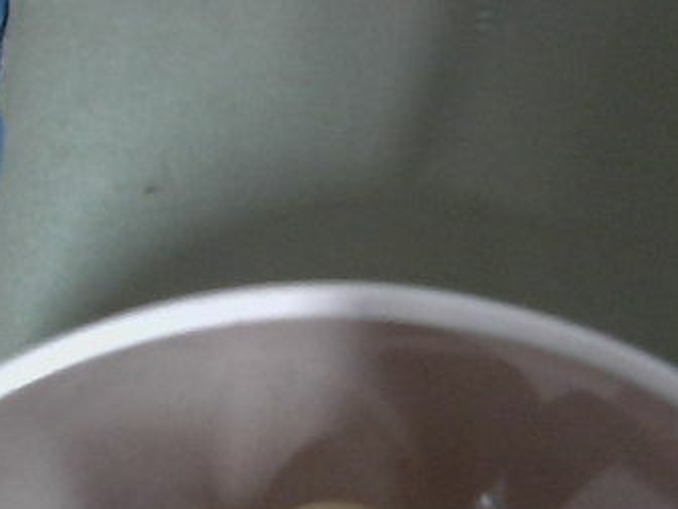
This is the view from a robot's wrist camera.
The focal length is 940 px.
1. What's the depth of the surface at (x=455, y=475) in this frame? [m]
0.163 meters
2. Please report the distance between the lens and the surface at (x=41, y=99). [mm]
157 millimeters
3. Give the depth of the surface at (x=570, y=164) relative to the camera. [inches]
6.5 inches
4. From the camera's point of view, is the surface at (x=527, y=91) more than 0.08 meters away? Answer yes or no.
yes
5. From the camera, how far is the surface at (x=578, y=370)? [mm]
104 millimeters
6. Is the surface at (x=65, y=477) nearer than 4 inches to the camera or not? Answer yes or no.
no
